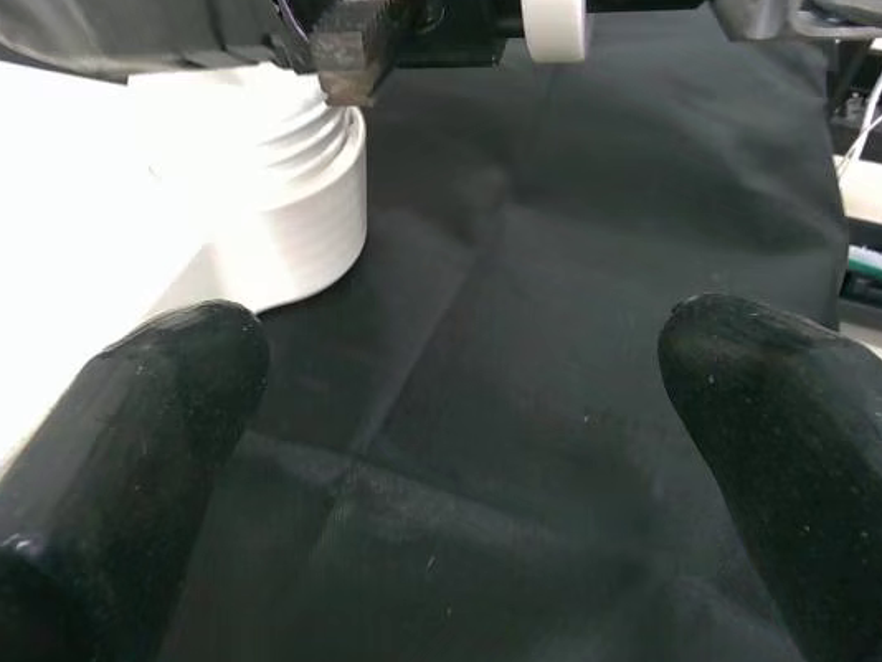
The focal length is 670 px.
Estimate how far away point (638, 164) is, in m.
0.209
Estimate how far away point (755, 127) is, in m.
0.219
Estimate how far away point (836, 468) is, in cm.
6.4
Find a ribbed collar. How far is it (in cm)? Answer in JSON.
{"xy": [278, 192], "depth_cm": 15.5}
